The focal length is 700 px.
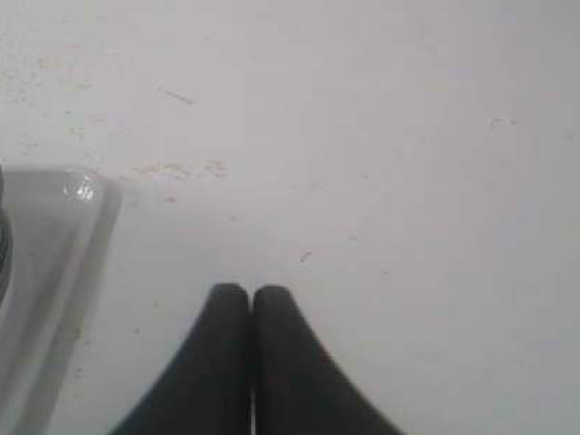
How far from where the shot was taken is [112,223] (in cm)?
38.4

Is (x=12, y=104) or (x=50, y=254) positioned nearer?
(x=50, y=254)

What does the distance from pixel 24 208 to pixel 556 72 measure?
357mm

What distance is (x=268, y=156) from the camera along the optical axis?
424 millimetres

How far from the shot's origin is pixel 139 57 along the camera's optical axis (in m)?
0.529

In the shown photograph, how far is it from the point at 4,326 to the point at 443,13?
0.409 m

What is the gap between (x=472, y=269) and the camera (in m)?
0.349

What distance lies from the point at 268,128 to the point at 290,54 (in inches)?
3.93

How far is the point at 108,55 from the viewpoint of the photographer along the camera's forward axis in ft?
1.749

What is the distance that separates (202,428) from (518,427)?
23.8 cm

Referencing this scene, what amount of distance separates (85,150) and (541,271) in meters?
0.272

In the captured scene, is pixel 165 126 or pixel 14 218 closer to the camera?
pixel 14 218

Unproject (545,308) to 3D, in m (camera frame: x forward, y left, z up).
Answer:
(0.330, -0.114, -0.040)

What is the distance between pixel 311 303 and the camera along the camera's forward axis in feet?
1.100

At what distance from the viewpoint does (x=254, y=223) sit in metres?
0.379

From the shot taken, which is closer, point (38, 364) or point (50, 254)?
point (38, 364)

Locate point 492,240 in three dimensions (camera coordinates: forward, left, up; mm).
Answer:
(364, -101, -11)

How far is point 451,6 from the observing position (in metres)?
0.569

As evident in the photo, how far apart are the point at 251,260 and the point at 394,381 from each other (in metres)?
0.095

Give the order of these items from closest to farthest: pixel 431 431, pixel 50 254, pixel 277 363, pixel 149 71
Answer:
pixel 277 363, pixel 431 431, pixel 50 254, pixel 149 71

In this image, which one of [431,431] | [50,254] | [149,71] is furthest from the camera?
[149,71]

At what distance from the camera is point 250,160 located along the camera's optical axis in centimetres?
42.1

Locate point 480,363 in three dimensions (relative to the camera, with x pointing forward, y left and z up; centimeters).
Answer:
(30.9, -7.9, -6.1)
